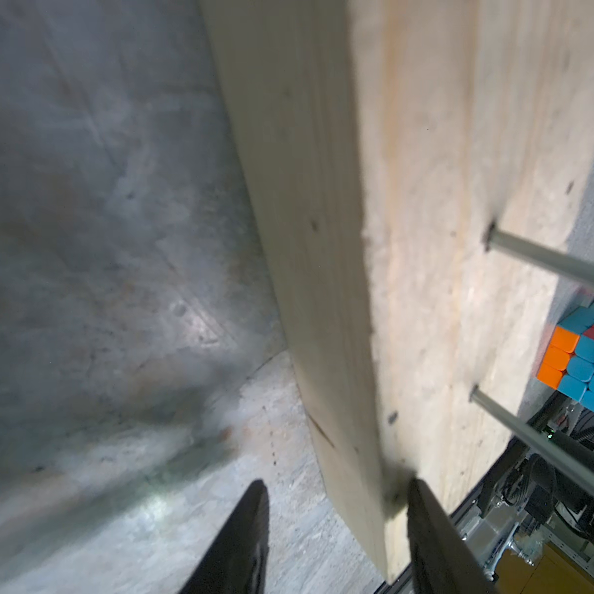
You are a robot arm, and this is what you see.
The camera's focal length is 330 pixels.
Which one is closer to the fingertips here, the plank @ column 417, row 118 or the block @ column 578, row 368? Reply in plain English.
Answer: Should be the plank.
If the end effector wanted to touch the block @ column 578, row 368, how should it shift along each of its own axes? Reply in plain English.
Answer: It's 20.0 cm right, 8.0 cm down and 15.9 cm forward.
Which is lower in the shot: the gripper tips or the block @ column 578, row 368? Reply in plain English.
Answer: The gripper tips are lower in the shot.
